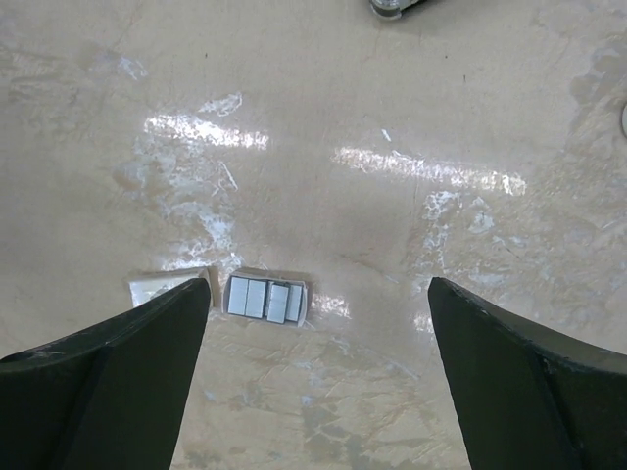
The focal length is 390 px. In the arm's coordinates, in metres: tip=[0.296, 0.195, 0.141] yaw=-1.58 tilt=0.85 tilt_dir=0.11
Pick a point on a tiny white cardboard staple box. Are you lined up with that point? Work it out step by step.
Tiny white cardboard staple box: at (247, 273)
Going straight down, the gripper lands at: (343, 260)
Offset right in the picture ~ -0.071 m
Offset up in the picture ~ -0.011 m
Picture right, in the arm's axes = (cos(yaw), sin(yaw)) = (cos(-1.58), sin(-1.58)) = (-0.009, -1.000)
Picture up, in the arm's axes = (-sin(yaw), cos(yaw)) = (1.000, -0.009)
Move = offset right * picture right + offset up * picture up = -0.071 * (-0.009, -1.000) + (-0.011) * (1.000, -0.009) = (-0.010, 0.071) m
Target = tip + move = (0.296, 0.195) + (-0.010, 0.071) = (0.286, 0.266) m
Distance to move = sqrt((-0.010)**2 + 0.071**2) = 0.072 m
Lined up (within 0.02 m)? 0.072 >= 0.02, so no
